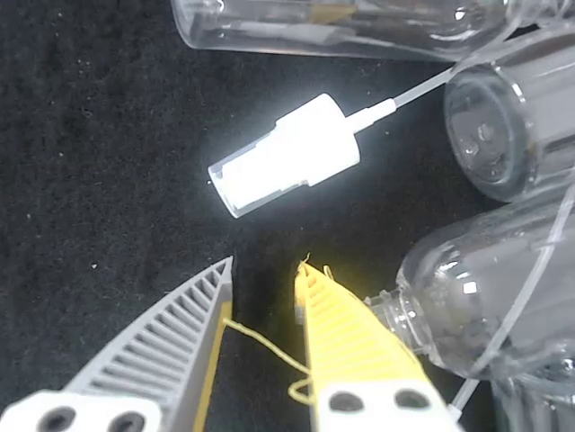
- camera-nearest of the spot at pixel (x=432, y=81) and the spot at pixel (x=163, y=365): spot at pixel (x=163, y=365)
- Euclidean the spot at pixel (x=421, y=192)–the spot at pixel (x=276, y=279) (cm): 5.7
- depth at the spot at pixel (x=241, y=146) (cm): 14.2
- depth of the spot at pixel (x=125, y=30) (cm): 14.7
- measured depth of the spot at pixel (x=314, y=307) (cm): 10.7
- depth at the spot at pixel (x=276, y=279) (cm): 13.8
- the spot at pixel (x=421, y=192) depth estimate (cm): 13.7
